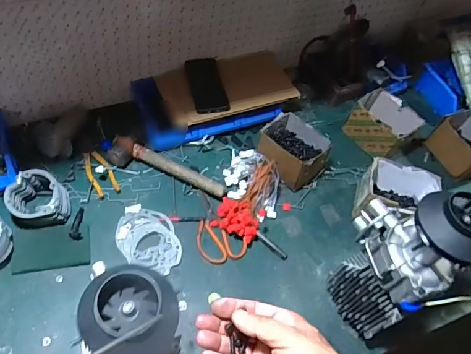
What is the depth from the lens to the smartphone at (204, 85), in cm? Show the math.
Opposite edges: (197, 58), (214, 112)
Actual size parallel to the image plane: about 13.6 cm
Apparent size = sqrt((214 - 197)^2 + (112 - 58)^2) = 57 px
Focal length: about 400 px
Depth = focal length * actual size / apparent size = 400 * 13.6 / 57 = 95.4 cm
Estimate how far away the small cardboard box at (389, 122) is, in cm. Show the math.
Opposite edges: (361, 98), (409, 141)
Actual size parallel to the image plane: about 16.2 cm
Apparent size = sqrt((409 - 361)^2 + (141 - 98)^2) = 64 px
Depth = focal length * actual size / apparent size = 400 * 16.2 / 64 = 101.2 cm
